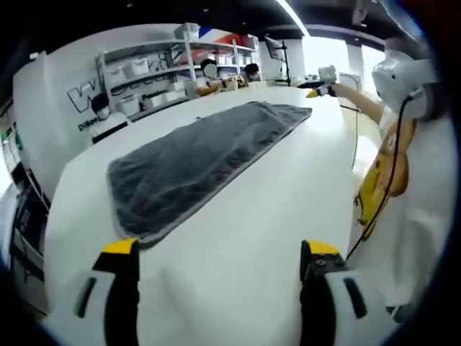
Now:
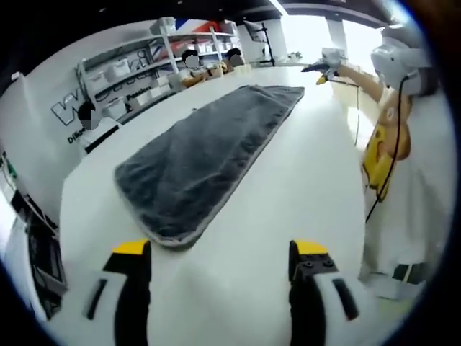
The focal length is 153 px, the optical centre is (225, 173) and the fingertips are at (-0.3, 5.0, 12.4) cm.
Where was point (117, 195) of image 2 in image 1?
[105, 187]
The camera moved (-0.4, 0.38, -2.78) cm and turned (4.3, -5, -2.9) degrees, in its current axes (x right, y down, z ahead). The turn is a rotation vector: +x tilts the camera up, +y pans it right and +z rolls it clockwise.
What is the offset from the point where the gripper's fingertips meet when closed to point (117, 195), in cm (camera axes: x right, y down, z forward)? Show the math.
Same point in image 1: (105, 187)
Lens distortion: too large to triangulate
Depth by eye ≈ 26.3 cm
Right of the camera ≈ -23.4 cm
Down from the camera ≈ 4.8 cm
Offset = (right, down, depth) - fingertips = (-23.4, 4.8, 26.3) - (-0.3, 5.0, 12.4) = (-23.1, -0.2, 13.9) cm
Between the fingers? no
